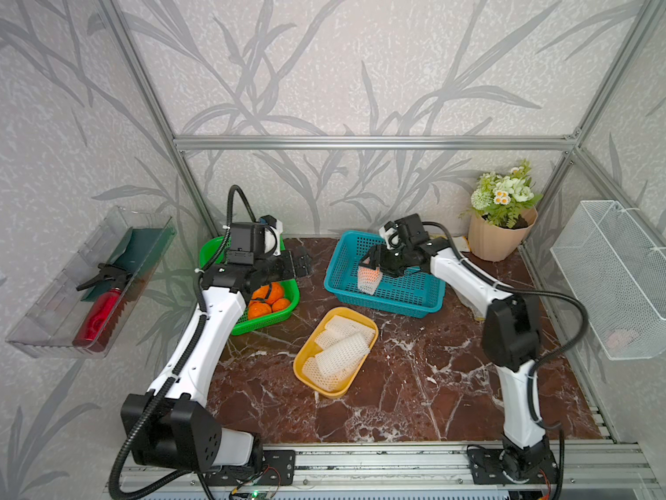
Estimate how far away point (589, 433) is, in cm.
80.5
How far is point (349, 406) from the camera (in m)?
0.845
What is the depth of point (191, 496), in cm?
71.9
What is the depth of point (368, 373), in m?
0.898
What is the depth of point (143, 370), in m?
0.864
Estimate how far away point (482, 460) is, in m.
0.755
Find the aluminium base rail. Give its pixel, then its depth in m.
(430, 485), 0.737 m
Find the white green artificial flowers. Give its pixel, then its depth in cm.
(505, 199), 88.4 cm
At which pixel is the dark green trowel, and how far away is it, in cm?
(147, 248), 69.9 cm
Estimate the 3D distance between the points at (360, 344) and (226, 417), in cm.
38.8
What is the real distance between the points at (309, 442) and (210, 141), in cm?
87.9
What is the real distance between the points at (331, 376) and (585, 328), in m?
0.570
